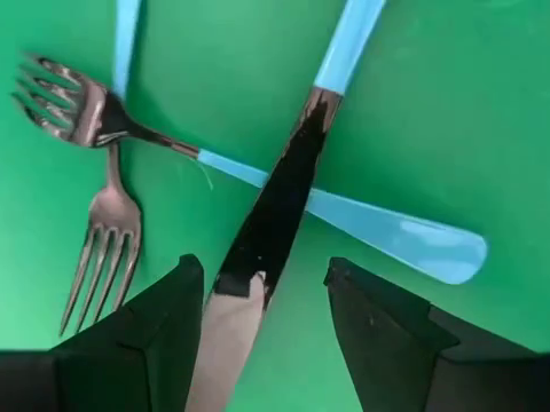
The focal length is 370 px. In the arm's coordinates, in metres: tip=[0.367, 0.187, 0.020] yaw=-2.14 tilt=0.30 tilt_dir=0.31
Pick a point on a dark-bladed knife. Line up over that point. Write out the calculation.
Dark-bladed knife: pixel (283, 200)
Where the gripper would land: (274, 268)
Offset right in the image ≈ 0.002 m
Offset up in the image ≈ 0.020 m
Image right, in the arm's axes = (cos(yaw), sin(yaw)) = (cos(-2.14), sin(-2.14)) = (-0.539, -0.842)
Image up, in the arm's axes = (-sin(yaw), cos(yaw)) = (0.842, -0.539)
Move = offset right · image right + offset up · image up = 0.002 · (-0.539, -0.842) + 0.020 · (0.842, -0.539) = (0.016, -0.012) m
New position = tip + move = (0.367, 0.187) + (0.016, -0.012) = (0.383, 0.175) m
Length of the move = √(0.016² + (-0.012)²) = 0.02000 m
Lined up already (within 0.02 m)? 0.02000 ≥ 0.02, so no
